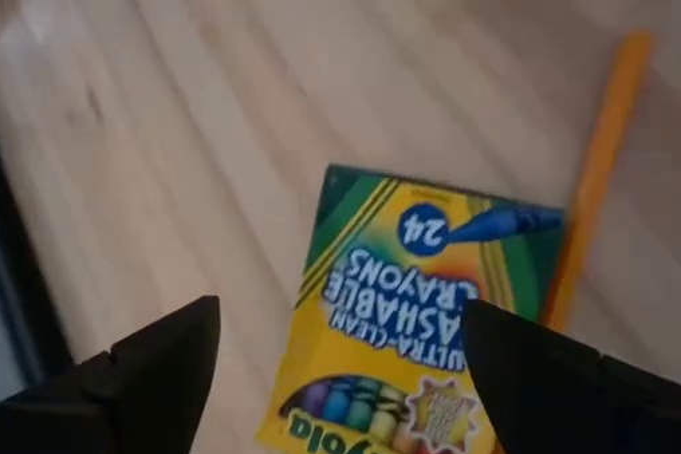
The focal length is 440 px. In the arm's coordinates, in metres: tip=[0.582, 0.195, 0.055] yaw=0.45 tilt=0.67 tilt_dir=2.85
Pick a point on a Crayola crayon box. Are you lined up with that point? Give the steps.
Crayola crayon box: at (416, 332)
Going straight down, the gripper lands at: (374, 317)
Gap right in the image: about 0.011 m
Gap up in the image: about -0.004 m
Image right, in the arm's axes = (cos(yaw), sin(yaw)) = (cos(0.45), sin(0.45)) = (0.900, 0.435)
Image up, in the arm's axes = (-sin(yaw), cos(yaw)) = (-0.435, 0.900)
Move = gap right * image right + gap up * image up = 0.011 * (0.900, 0.435) + (-0.004) * (-0.435, 0.900) = (0.012, 0.001) m
Goal = tip + move = (0.582, 0.195) + (0.012, 0.001) = (0.594, 0.196) m
Distance to move = sqrt(0.012^2 + 0.001^2) = 0.012 m
Lined up (within 0.02 m)? 0.012 < 0.02, so yes
